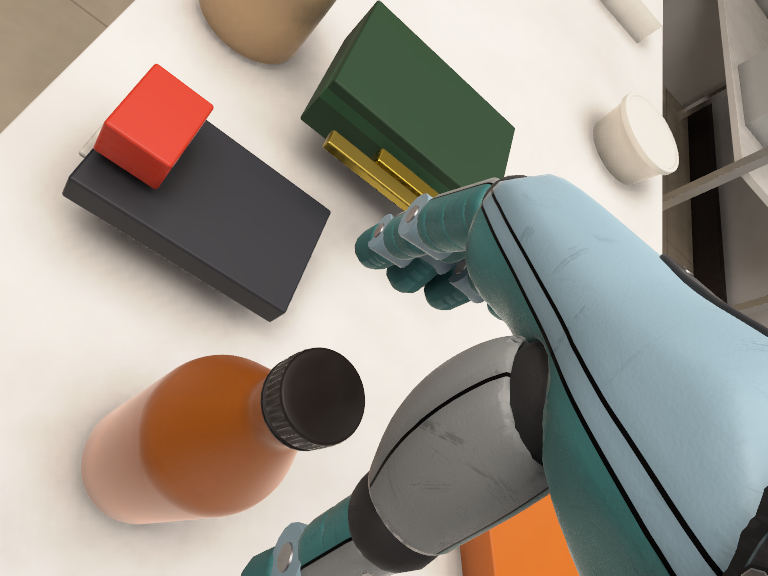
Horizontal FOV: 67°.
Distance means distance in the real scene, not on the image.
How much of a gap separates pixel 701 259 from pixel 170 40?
109.49 inches

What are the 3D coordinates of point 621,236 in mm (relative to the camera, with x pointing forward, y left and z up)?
(110, -45, 10)

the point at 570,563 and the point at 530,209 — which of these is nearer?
the point at 530,209

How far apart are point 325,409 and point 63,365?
21.3 cm

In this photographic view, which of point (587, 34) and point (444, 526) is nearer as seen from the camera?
point (444, 526)

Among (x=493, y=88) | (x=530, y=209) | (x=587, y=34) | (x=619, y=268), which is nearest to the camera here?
(x=619, y=268)

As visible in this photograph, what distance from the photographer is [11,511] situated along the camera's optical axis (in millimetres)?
289

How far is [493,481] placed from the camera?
98 mm

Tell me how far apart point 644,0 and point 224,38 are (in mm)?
836

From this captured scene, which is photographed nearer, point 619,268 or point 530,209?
point 619,268

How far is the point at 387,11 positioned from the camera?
0.457m

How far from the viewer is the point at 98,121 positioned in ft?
1.261

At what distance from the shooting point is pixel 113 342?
0.345 metres

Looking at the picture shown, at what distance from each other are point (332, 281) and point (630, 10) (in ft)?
2.838

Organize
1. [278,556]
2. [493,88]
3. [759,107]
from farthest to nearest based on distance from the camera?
[759,107], [493,88], [278,556]

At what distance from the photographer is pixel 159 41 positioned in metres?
0.434

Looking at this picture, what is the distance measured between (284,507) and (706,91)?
3.459m

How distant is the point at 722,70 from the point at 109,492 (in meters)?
3.506

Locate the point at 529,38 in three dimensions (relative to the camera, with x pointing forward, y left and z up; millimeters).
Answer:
(800, -200, 343)

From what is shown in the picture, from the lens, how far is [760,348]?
0.257 feet

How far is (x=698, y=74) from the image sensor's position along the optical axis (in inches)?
119.40

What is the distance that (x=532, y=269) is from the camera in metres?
0.109

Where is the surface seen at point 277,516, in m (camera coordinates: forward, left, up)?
(0.369, 0.068, -0.145)
